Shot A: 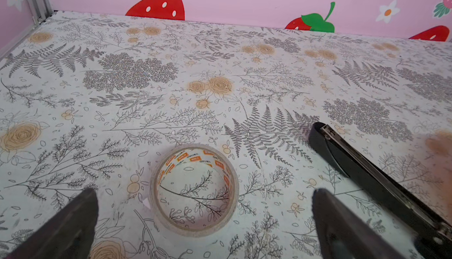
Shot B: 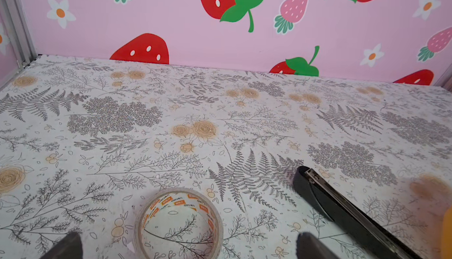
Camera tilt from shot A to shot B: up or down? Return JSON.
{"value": "up"}
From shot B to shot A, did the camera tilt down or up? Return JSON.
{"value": "down"}
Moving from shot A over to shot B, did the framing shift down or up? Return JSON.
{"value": "up"}
